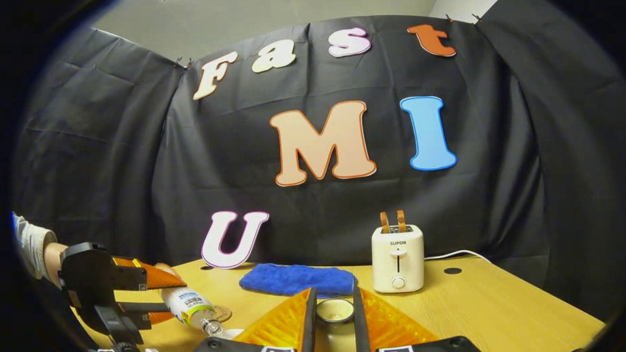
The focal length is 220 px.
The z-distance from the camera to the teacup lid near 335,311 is 11.0 cm.
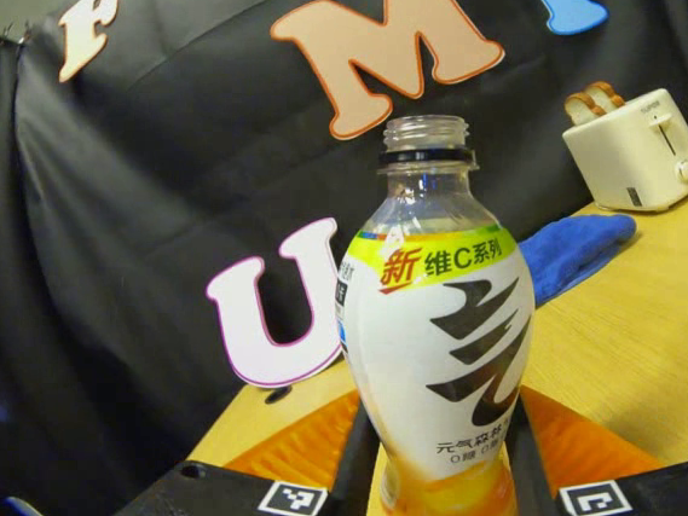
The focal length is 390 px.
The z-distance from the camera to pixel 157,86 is 70.6 cm.
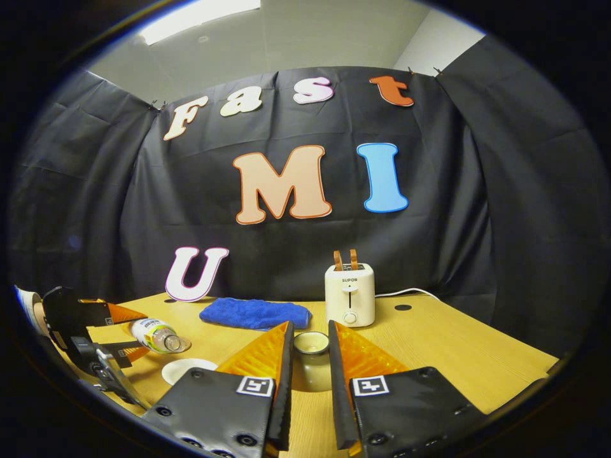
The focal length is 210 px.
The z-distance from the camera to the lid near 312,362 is 10.2 cm.
